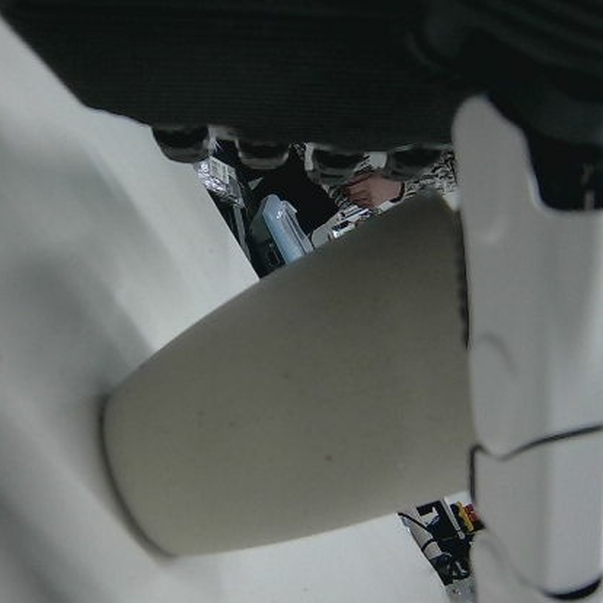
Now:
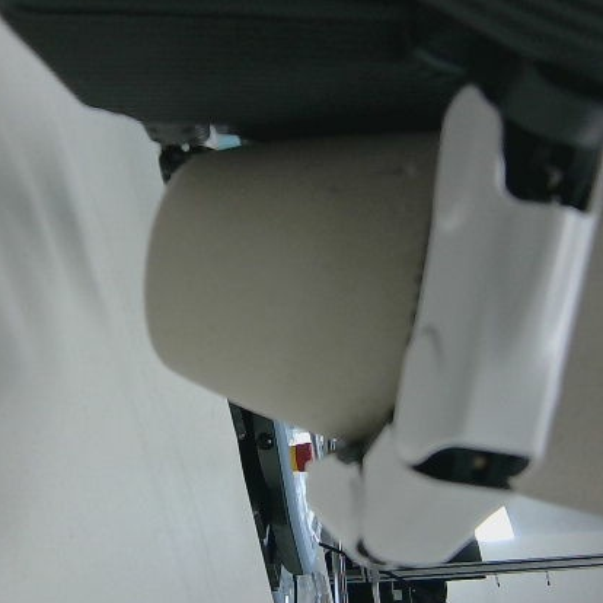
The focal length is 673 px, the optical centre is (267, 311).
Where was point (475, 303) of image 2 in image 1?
moved
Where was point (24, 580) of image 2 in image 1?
hidden
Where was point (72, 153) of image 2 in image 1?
[123, 151]
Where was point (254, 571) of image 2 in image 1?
hidden
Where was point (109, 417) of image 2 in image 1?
hidden
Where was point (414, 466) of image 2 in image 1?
on the gripper
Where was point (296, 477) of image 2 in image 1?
hidden
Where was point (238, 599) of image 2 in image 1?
hidden
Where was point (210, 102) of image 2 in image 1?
on the gripper
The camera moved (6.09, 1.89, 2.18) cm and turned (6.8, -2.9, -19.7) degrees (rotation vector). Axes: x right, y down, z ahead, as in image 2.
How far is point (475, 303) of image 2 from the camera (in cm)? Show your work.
In image 1: it moved, so can't triangulate
Depth by eye ≈ 7.8 cm
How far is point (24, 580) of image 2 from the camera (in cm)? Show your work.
In image 1: hidden, so can't triangulate
Depth by eye ≈ 23.5 cm
